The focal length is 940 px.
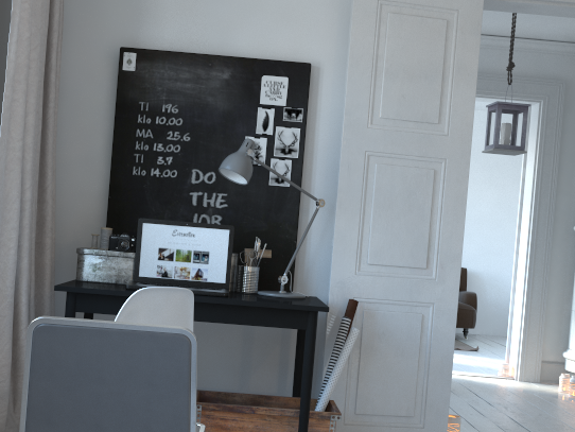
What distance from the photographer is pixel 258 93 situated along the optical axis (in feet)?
15.4

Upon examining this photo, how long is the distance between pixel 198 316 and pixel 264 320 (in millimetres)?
281

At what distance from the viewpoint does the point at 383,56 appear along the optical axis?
4.64m

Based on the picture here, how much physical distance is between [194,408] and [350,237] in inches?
91.6

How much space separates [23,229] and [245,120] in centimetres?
128

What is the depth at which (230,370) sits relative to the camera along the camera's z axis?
472 centimetres

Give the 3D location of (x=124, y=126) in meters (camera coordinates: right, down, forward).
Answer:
(-0.81, -0.44, 4.65)

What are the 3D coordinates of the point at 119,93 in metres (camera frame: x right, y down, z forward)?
(-0.83, -0.60, 4.66)

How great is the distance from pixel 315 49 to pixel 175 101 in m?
0.75

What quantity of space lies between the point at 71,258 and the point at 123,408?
244 cm

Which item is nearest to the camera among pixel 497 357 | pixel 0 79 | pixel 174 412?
pixel 174 412

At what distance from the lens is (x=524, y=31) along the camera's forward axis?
298 inches

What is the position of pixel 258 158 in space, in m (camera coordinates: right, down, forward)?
(-0.15, -0.28, 4.68)

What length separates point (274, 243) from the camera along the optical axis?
4681 millimetres

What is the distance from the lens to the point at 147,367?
92.0 inches

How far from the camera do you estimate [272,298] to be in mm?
4202

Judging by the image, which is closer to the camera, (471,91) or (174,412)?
(174,412)

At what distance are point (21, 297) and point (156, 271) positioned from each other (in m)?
0.64

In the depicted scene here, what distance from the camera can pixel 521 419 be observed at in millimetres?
5957

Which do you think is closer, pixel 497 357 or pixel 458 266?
pixel 458 266

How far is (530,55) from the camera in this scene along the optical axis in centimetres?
791

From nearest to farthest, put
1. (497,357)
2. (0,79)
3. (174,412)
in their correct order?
1. (174,412)
2. (0,79)
3. (497,357)
